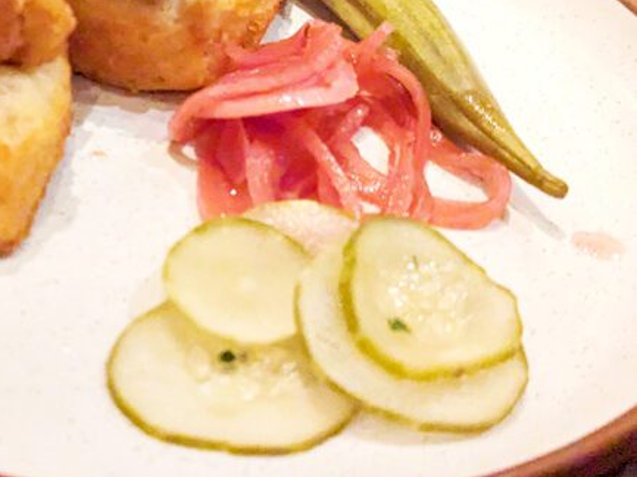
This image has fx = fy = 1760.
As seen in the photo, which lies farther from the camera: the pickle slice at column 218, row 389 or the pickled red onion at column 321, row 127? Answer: The pickled red onion
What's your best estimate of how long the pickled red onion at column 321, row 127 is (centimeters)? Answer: Approx. 7.6 cm
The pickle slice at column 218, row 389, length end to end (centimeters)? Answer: Approx. 4.5 cm
